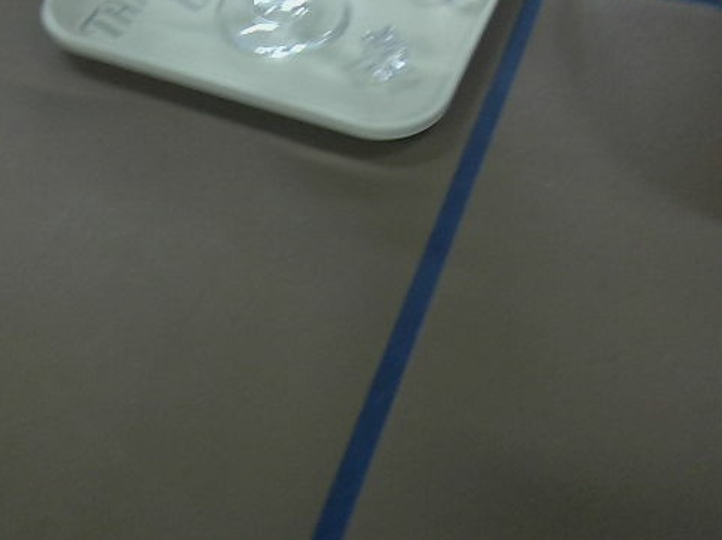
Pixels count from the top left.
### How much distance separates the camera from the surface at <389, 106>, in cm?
That's 34.4 cm.

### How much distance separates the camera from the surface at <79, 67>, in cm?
That's 36.9 cm.

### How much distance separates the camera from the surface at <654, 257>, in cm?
That's 29.9 cm.

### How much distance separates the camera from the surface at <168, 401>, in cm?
That's 26.6 cm.

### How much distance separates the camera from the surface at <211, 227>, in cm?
That's 30.8 cm.

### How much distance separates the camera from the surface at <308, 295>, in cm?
That's 28.9 cm.

